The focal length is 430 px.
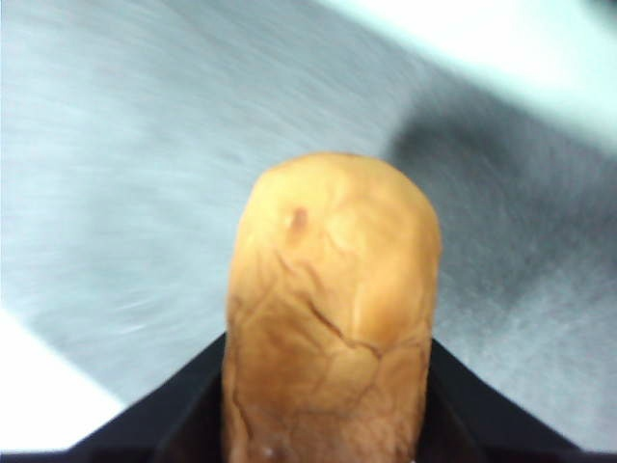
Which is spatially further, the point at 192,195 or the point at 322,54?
the point at 192,195

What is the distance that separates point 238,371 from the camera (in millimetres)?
83

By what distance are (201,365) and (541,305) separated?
12.4cm

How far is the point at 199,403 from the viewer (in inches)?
3.28

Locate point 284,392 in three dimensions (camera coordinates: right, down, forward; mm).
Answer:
(-6, 29, 77)

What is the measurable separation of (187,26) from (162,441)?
16.9 cm

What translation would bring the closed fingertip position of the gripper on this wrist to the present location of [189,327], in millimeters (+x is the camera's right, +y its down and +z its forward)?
(-61, 16, 82)

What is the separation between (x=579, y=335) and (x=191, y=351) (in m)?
0.162

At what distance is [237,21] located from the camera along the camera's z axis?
0.585 feet

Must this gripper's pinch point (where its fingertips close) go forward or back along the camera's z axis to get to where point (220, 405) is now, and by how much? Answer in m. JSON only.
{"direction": "back", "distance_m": 0.029}

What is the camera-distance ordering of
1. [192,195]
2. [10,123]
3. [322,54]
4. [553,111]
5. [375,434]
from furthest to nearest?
[10,123] → [192,195] → [322,54] → [553,111] → [375,434]

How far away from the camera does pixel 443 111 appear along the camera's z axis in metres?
0.159

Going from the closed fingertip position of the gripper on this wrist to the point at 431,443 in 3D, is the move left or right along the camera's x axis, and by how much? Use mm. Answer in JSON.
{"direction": "right", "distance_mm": 22}

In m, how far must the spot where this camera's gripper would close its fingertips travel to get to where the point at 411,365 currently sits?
0.043

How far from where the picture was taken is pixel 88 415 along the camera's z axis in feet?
0.757

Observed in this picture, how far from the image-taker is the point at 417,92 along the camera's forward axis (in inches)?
6.31

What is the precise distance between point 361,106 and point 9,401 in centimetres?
25.5

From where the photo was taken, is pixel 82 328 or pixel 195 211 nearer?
pixel 195 211

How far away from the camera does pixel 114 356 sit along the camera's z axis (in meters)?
0.220

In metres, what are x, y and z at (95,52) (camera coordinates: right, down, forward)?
(-0.101, -0.082, 0.200)

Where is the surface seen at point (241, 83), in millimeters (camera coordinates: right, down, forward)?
(-31, -61, 181)

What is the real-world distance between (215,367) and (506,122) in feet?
0.411

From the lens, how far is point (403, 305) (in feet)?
0.275

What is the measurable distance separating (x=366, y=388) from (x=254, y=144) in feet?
0.421

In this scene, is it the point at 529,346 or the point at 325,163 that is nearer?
the point at 325,163

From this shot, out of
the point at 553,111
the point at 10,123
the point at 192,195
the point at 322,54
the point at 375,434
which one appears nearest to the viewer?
the point at 375,434

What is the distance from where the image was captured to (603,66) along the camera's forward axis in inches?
5.52
